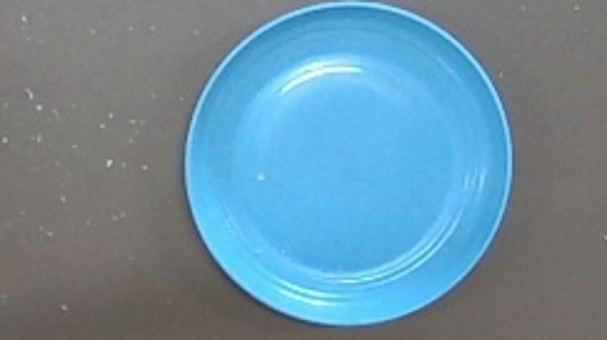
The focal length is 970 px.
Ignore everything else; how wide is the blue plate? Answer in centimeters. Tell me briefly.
My estimate is 19.7 cm.
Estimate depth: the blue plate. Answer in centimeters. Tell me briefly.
Close to 60.2 cm.
